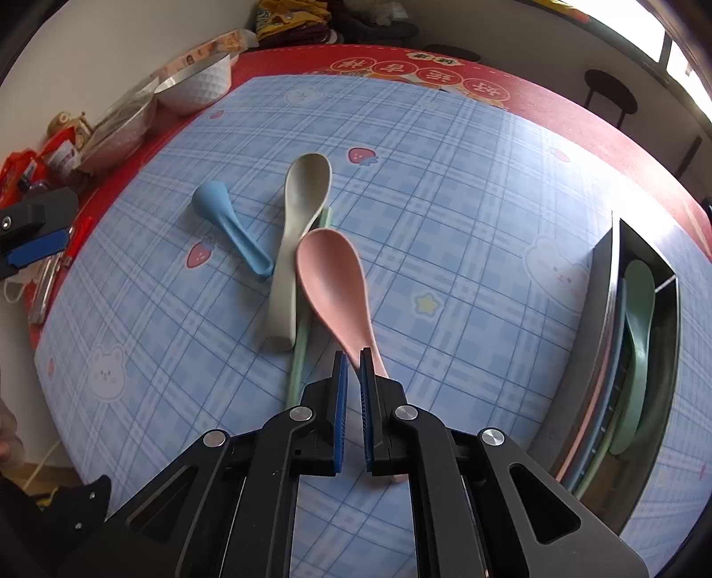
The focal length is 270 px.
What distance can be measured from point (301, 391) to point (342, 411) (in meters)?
0.067

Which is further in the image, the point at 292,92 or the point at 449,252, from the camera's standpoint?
the point at 292,92

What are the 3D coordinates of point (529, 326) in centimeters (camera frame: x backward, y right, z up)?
(-14.5, 11.1, -1.9)

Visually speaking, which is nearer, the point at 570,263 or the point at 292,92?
the point at 570,263

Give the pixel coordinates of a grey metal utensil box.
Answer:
(605, 320)

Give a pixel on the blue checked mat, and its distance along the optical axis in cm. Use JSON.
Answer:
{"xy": [445, 200], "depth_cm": 19.0}

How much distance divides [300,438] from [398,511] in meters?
0.091

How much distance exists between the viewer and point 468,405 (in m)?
0.132

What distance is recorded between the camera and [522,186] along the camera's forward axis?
191 millimetres

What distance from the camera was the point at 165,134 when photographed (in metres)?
0.319

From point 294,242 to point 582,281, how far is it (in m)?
0.209

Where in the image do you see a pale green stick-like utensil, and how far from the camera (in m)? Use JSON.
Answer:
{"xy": [297, 351], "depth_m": 0.150}

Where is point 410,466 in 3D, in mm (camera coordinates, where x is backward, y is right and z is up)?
(-66, 17, -49)

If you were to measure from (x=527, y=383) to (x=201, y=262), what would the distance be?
0.239 m

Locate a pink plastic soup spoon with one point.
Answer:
[331, 271]

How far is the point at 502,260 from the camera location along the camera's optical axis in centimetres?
16.5

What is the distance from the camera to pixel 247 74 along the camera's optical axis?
0.379 m

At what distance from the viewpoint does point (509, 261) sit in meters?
0.164

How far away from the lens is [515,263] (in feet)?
0.535

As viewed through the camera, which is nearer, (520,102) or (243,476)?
(243,476)

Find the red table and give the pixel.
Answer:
(623, 147)

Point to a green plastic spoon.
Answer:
(639, 311)

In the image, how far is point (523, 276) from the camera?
158 millimetres
